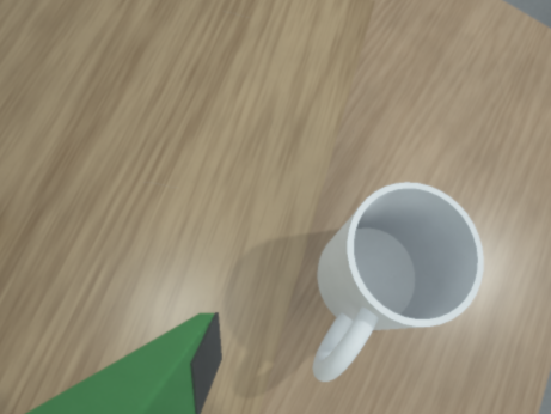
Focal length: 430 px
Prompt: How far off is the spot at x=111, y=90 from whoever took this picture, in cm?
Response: 30.7

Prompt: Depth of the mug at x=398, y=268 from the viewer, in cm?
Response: 28.2

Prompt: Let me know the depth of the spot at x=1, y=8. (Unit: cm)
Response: 32.0

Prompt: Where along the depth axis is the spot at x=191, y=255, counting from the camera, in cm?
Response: 27.9

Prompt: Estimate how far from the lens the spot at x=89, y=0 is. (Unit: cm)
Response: 32.7

